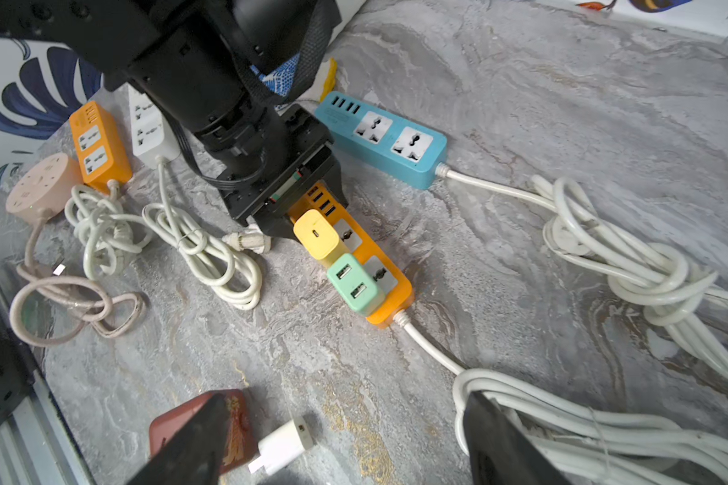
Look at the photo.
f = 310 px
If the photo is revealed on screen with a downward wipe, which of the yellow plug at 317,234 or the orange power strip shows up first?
the yellow plug
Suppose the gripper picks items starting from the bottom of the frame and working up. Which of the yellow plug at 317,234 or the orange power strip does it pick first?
the orange power strip
